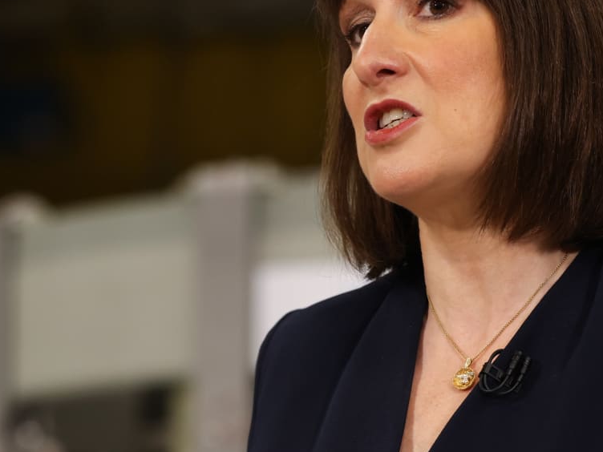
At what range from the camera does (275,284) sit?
2927 mm

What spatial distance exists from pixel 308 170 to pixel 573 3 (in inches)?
297

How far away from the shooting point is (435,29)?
2.84 feet

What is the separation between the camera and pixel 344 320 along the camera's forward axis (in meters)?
0.96

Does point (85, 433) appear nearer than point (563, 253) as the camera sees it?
No

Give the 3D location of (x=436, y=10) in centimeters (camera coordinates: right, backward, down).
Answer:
(7, -88, -11)

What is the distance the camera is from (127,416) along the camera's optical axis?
10.7 ft

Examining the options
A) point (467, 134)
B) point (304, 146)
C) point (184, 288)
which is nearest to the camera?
point (467, 134)

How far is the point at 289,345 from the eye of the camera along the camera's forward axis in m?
0.98

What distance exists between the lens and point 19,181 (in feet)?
28.6

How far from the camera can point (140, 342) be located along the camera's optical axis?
3077 mm

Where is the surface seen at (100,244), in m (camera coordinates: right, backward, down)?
(-0.38, -3.20, 0.04)

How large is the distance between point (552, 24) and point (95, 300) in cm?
239

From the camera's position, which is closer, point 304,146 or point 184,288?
point 184,288

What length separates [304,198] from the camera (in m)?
2.96

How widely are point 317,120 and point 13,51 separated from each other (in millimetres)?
1656

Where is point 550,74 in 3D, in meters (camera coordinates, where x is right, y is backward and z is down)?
(0.13, -0.86, -0.08)

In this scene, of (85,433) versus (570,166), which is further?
(85,433)

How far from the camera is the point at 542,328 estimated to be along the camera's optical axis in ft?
2.77

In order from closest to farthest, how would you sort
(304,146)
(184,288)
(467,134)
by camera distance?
(467,134) → (184,288) → (304,146)

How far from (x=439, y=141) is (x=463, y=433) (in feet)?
0.49

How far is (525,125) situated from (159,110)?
7.58 metres

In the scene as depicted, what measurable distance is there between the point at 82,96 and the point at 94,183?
44 cm
